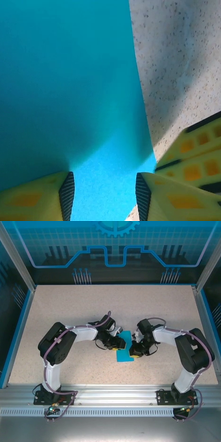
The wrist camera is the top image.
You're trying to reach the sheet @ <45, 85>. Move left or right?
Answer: The answer is left.
